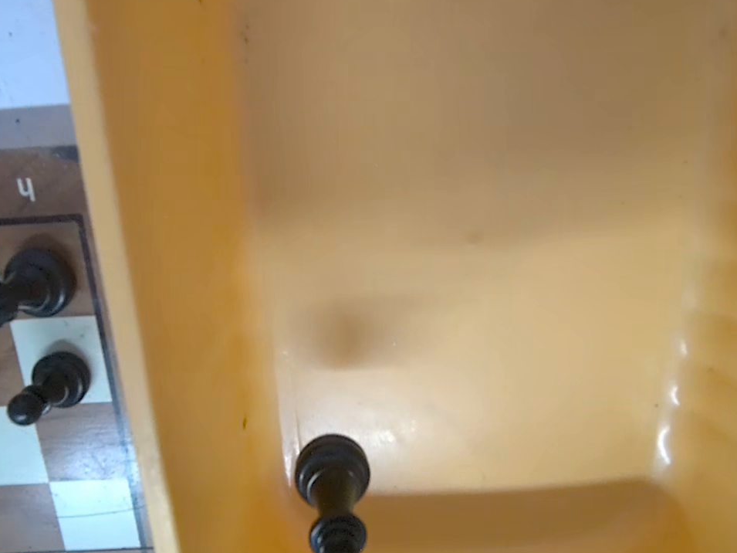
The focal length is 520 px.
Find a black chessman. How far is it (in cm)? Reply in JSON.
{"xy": [59, 374], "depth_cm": 15.0}
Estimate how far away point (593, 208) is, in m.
0.151
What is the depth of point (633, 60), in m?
0.139
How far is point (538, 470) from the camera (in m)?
0.177
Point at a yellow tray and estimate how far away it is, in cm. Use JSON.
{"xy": [563, 133], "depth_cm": 14.5}
